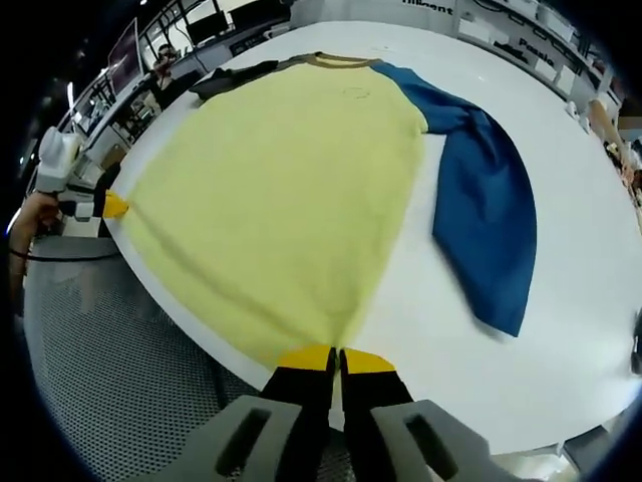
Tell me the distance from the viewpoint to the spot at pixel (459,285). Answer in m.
0.126 m
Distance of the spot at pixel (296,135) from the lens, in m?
0.185 m
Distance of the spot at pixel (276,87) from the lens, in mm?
234 mm
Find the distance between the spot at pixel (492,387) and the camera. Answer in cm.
9.6 cm
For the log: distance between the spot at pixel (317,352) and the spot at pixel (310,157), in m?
0.153 m
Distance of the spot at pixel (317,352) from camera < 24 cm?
Yep
